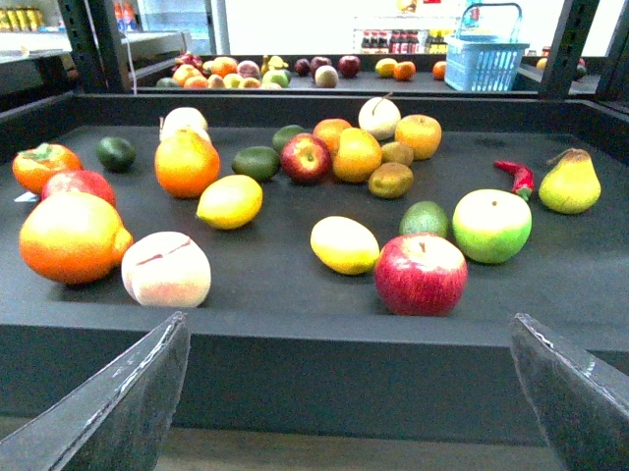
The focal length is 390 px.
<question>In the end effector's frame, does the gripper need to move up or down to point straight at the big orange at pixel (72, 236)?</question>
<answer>down</answer>
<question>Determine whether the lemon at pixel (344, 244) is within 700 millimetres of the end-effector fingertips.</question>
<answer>Yes.</answer>
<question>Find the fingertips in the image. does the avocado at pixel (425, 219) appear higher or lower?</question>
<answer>Higher.</answer>
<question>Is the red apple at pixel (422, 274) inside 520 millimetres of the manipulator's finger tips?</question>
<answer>Yes.</answer>
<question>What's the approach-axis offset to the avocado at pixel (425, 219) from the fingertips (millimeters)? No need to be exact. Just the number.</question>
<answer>342</answer>
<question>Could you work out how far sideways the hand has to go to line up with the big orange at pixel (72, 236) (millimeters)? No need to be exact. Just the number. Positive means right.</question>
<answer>-241</answer>
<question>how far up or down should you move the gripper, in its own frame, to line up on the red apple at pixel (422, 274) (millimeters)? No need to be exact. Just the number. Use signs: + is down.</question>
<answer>+119</answer>
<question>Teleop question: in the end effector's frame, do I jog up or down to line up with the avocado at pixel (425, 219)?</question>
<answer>down</answer>
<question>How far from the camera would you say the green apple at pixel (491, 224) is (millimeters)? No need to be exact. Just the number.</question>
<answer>426</answer>
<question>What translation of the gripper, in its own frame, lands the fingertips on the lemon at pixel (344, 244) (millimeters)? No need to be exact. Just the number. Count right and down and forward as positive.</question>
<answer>+23, +141, +280</answer>
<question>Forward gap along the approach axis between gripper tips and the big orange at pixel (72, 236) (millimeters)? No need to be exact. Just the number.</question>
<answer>247</answer>
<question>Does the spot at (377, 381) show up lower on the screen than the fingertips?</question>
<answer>Yes.</answer>
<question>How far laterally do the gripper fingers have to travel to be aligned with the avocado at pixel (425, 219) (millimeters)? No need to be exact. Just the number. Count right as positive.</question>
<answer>+123</answer>
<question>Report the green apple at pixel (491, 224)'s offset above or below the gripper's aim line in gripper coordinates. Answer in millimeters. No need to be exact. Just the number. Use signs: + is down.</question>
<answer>+129</answer>
